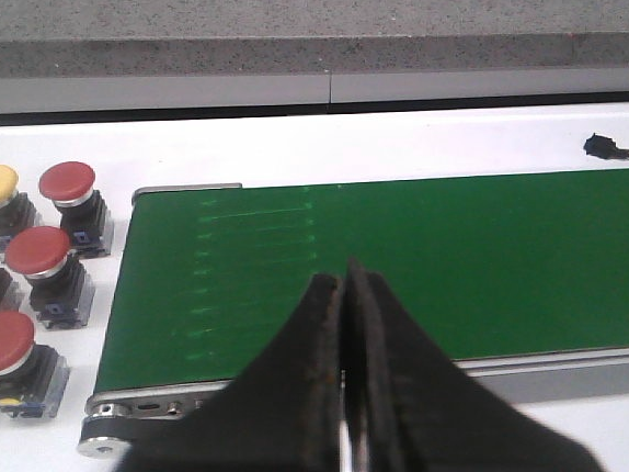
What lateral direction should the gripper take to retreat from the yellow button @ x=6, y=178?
Right.
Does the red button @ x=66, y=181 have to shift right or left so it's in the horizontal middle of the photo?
Right.
